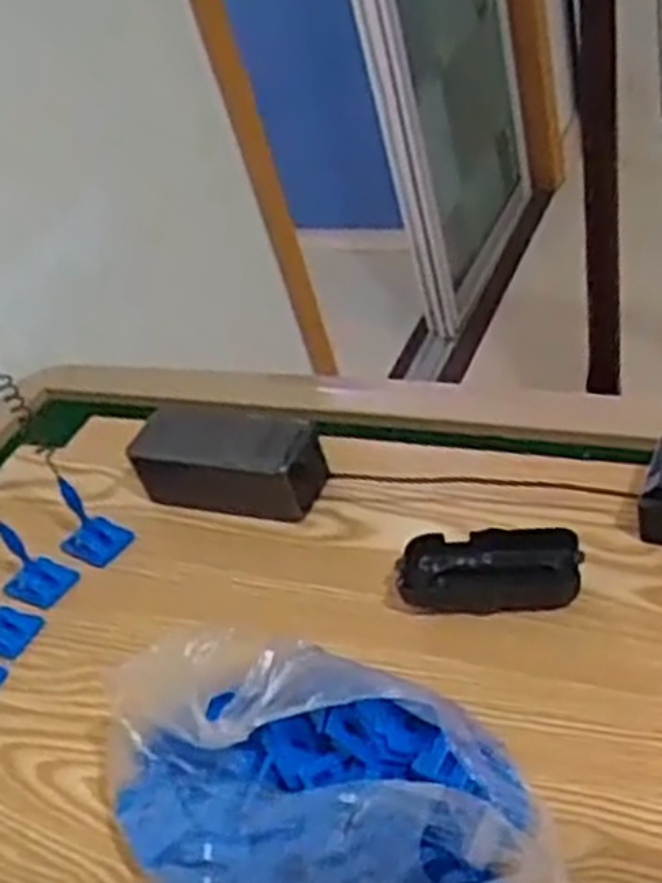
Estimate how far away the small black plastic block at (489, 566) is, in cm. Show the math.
Endpoints: (395, 574), (580, 569)
Actual span ~ 11.4 cm
Apparent span = sqrt((580 - 395)**2 + (574 - 569)**2) = 185 px
Focal length ~ 1070 px
Distance from the camera = focal length * actual span / apparent span = 1070 * 11.4 / 185 = 65.9 cm
